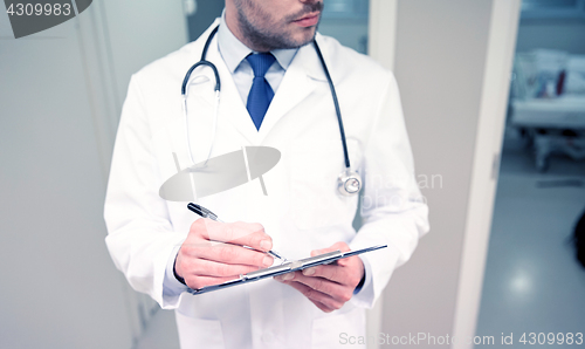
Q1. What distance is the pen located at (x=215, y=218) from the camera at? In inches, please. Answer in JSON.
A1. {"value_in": 23}

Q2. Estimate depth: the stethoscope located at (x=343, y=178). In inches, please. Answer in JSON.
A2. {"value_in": 29}

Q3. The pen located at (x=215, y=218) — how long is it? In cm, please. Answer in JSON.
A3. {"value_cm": 15}

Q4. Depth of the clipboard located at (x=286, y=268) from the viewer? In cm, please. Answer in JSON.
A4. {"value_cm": 53}

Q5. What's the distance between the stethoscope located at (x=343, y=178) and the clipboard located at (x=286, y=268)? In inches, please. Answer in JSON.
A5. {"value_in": 10}

